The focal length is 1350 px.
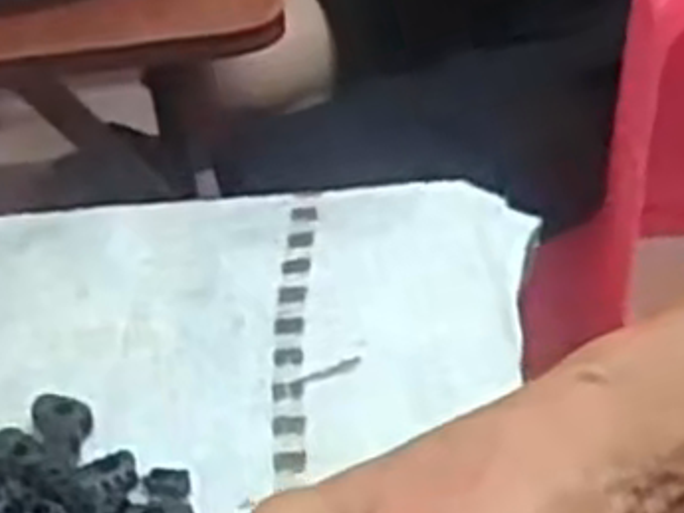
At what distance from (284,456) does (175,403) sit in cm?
4.7

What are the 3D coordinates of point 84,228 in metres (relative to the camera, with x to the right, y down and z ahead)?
(-0.108, -0.012, 0.558)

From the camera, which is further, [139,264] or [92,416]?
[139,264]

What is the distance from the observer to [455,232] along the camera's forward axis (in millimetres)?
546

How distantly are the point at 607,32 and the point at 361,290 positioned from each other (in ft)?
1.281

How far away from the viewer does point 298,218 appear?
1.837 ft

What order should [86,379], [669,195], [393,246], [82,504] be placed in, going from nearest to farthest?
[82,504] → [86,379] → [393,246] → [669,195]

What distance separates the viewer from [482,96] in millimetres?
862

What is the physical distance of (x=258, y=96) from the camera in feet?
2.879

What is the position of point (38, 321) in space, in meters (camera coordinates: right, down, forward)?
(-0.118, 0.025, 0.517)

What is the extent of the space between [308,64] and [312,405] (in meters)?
0.423

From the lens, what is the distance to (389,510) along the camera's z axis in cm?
28.6

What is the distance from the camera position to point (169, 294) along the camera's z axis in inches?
20.72

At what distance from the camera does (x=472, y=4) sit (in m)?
0.845

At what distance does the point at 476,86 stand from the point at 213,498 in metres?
0.482

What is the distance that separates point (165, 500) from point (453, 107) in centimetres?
48.5

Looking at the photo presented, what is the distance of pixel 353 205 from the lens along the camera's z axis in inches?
22.19

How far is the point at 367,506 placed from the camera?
0.292 m

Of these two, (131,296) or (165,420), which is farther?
(131,296)

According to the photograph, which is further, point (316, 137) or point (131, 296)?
point (316, 137)

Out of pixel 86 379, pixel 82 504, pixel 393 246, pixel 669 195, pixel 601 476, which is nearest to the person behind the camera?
pixel 601 476

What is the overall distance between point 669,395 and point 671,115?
1.589ft

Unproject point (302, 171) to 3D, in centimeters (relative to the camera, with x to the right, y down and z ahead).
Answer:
(-2.6, -5.6, 88.6)
